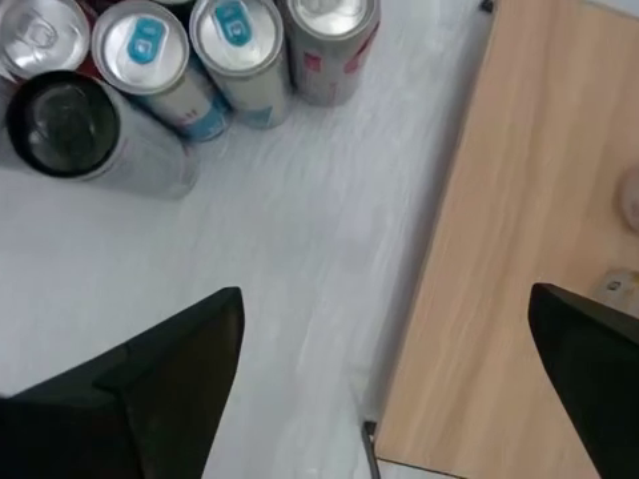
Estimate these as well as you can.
Query: How far away does the spot at (x=626, y=44) sit from the point where this was shot?
Result: 13.3 in
Query: Checking: how far is the spot at (x=626, y=44) from the spot at (x=80, y=415)?
Result: 17.4 in
Query: Not the pixel distance, the real one: how far is the spot at (x=574, y=96) from the spot at (x=445, y=403)?
Result: 10.8 in
Query: How distant is the spot at (x=172, y=136) from the spot at (x=250, y=425)?
Result: 9.9 in
Query: Order the spot at (x=80, y=415) and the spot at (x=172, y=136) by distance to the camera: which is closest?
Result: The spot at (x=80, y=415)
